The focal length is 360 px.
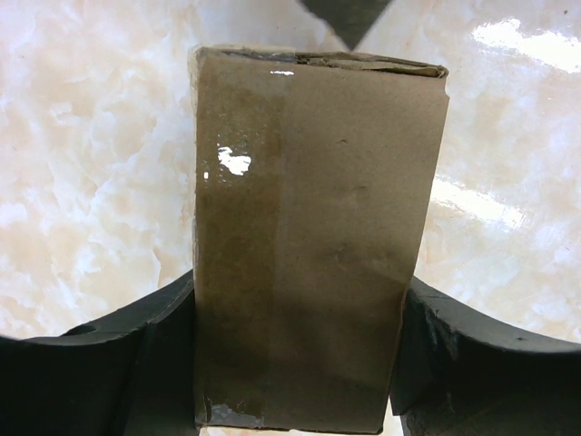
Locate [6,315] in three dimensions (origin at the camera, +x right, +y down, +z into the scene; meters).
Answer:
(-0.209, 0.070, 0.254)

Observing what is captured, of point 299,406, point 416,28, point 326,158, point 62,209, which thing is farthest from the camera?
point 62,209

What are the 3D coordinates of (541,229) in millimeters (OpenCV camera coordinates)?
(129, 6, 184)

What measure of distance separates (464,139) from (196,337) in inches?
6.14

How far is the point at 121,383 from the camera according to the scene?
0.06 meters

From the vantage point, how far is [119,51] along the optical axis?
191 millimetres

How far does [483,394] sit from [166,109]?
0.19 meters

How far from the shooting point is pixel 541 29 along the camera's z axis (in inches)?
6.33

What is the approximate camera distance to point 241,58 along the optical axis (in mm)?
81

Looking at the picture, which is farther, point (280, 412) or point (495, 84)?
point (495, 84)

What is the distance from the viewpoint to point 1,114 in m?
0.21

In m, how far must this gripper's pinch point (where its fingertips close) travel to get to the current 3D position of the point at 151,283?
0.12

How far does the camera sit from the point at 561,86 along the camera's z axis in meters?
0.17

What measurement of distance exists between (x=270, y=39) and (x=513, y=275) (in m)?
0.18

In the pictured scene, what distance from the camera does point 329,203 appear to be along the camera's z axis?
0.09 m

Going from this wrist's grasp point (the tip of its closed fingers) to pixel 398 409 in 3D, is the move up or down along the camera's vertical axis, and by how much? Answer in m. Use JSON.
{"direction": "down", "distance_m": 0.040}

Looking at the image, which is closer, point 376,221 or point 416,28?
point 376,221

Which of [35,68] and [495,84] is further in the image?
[35,68]

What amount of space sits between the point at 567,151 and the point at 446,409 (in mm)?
160

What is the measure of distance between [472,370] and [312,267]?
0.04 meters

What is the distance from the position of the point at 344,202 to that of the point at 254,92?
3.5 centimetres

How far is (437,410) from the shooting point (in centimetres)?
7.9

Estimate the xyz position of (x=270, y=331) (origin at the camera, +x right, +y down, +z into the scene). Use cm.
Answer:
(-0.7, 3.2, 10.1)

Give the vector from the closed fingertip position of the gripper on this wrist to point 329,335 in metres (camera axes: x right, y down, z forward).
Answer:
(0.009, 0.015, -0.047)

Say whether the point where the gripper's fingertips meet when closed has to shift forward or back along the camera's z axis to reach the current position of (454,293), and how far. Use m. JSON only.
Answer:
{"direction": "forward", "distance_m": 0.051}

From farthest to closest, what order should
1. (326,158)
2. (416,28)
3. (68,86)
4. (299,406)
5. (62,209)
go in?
(62,209)
(68,86)
(416,28)
(299,406)
(326,158)

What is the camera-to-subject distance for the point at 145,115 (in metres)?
0.20
